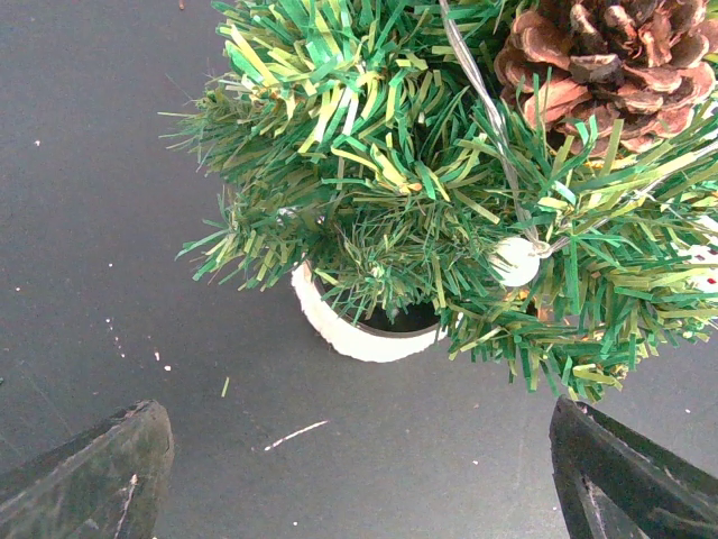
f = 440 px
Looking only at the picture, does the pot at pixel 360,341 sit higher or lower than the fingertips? higher
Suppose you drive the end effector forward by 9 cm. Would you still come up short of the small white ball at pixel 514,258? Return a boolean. false
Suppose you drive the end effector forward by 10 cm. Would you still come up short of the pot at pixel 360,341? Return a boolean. true
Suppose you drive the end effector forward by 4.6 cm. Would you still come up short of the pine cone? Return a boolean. false
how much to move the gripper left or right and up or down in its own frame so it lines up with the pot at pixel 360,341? left by 0.3 cm, down by 8.1 cm
